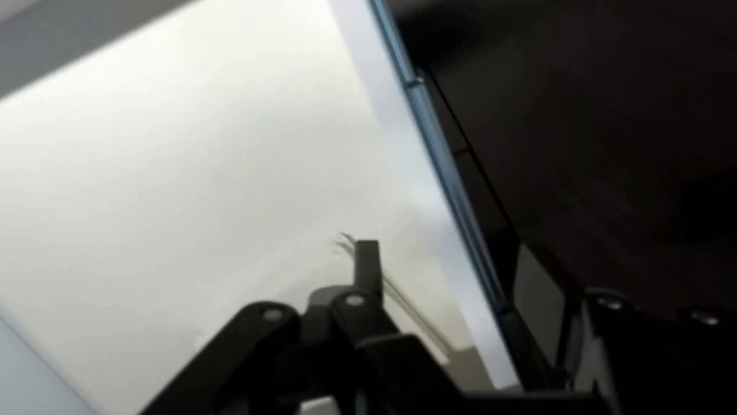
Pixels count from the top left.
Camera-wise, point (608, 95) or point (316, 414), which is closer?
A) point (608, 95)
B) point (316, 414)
B
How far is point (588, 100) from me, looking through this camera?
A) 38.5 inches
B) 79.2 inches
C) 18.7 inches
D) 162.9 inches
C
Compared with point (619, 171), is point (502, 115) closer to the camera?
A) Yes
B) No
B
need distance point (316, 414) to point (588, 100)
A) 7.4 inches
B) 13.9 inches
B
